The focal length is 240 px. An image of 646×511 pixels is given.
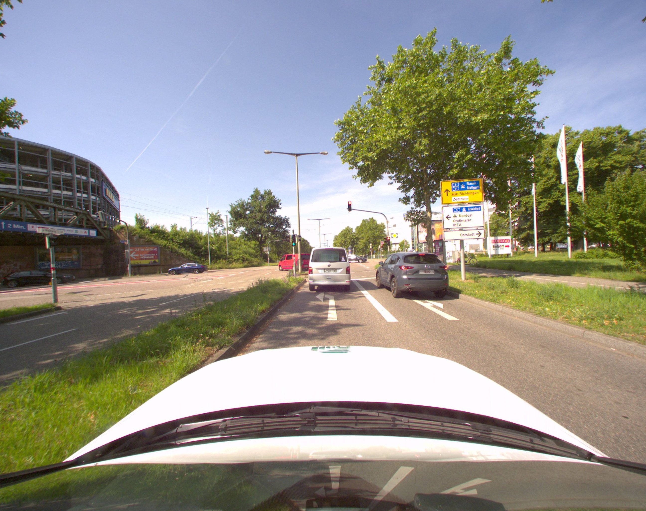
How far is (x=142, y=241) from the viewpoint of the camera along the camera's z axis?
34.7 meters

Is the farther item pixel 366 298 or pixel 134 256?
pixel 134 256

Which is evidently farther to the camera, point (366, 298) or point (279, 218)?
point (279, 218)

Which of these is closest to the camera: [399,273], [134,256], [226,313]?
[226,313]

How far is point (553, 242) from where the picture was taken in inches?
1748

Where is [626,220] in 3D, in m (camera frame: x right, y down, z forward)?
(13.23, -1.48, 10.70)

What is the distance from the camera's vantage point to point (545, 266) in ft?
55.2

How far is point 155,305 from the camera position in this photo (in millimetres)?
9227

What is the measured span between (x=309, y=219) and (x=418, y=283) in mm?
49470

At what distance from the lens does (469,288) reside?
923 centimetres

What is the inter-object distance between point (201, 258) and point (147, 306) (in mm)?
35523

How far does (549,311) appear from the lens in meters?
5.47

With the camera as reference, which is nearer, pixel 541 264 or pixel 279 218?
pixel 541 264

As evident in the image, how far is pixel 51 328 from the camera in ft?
20.9

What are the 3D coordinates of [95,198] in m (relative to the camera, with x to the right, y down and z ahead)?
(-62.56, -14.80, 65.05)

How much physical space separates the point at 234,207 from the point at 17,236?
42.4 meters

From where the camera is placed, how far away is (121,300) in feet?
38.1

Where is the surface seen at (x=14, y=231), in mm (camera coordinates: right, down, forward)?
(-30145, -2135, 23265)

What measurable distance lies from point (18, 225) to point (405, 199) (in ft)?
118

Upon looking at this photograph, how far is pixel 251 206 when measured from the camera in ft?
221

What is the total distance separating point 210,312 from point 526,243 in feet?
197

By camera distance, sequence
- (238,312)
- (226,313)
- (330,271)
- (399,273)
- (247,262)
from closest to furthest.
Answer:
(226,313) < (238,312) < (399,273) < (330,271) < (247,262)

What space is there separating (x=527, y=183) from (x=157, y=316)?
1519 centimetres
